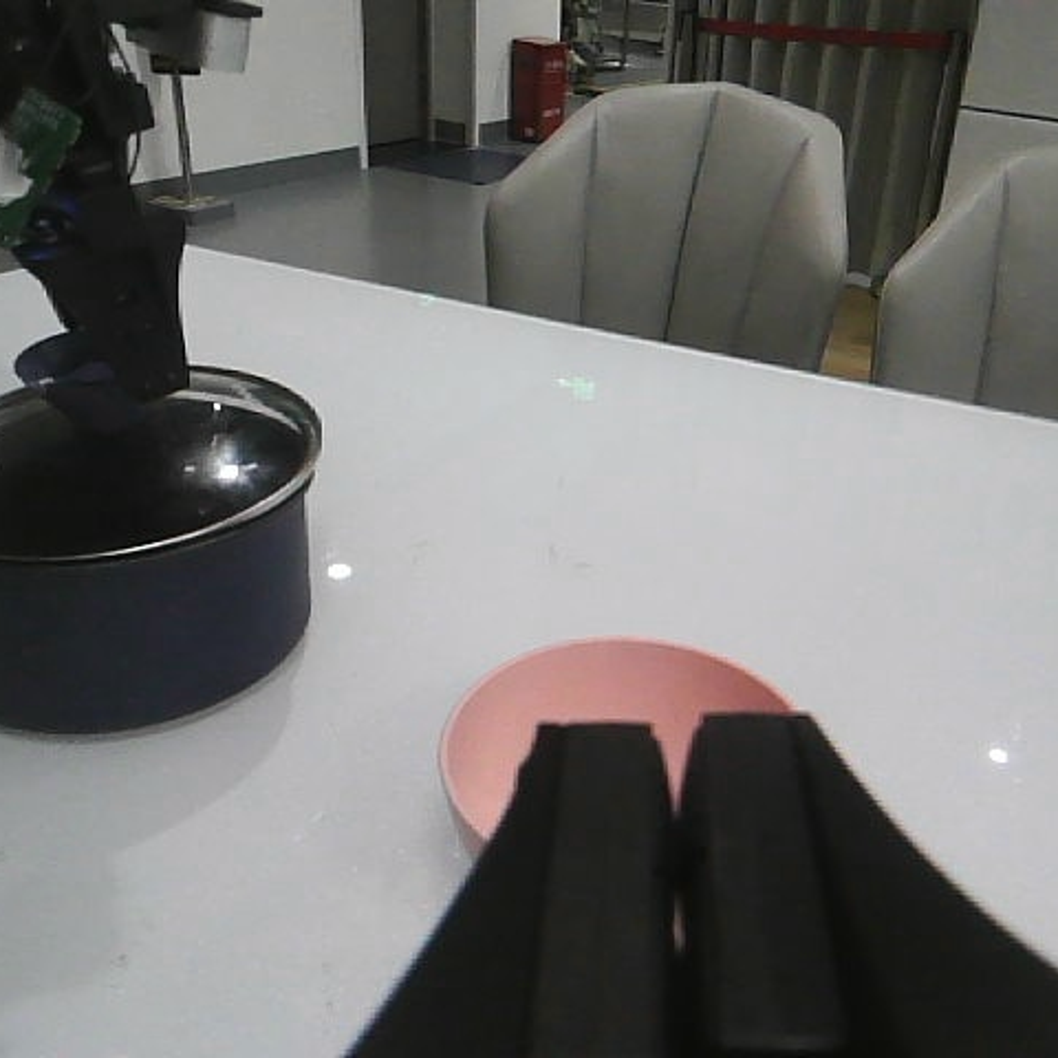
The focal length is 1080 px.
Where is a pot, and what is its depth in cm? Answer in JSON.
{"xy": [131, 563], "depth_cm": 41.8}
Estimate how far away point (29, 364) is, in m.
0.449
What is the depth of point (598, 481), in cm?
71.3
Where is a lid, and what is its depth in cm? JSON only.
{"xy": [47, 490], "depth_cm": 44.9}
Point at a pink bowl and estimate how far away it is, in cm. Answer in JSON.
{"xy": [640, 682], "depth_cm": 44.9}
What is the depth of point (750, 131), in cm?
140.1
